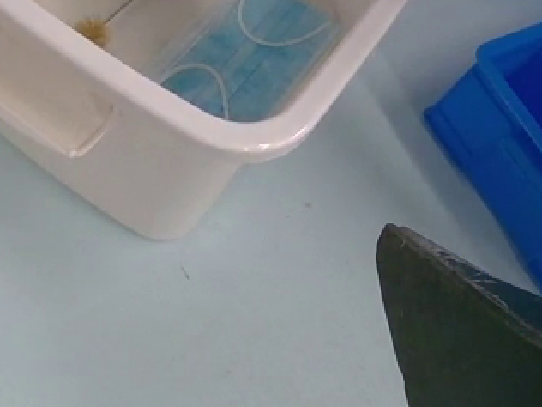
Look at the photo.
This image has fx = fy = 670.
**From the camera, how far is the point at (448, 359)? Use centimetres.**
Along the camera's viewing axis, the point at (448, 359) is 11.4 cm out.

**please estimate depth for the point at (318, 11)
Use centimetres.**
The point at (318, 11) is at a depth of 55.7 cm.

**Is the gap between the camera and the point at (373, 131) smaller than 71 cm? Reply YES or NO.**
YES

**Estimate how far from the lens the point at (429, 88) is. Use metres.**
From where the picture was taken, the point at (429, 88) is about 0.564 m away.

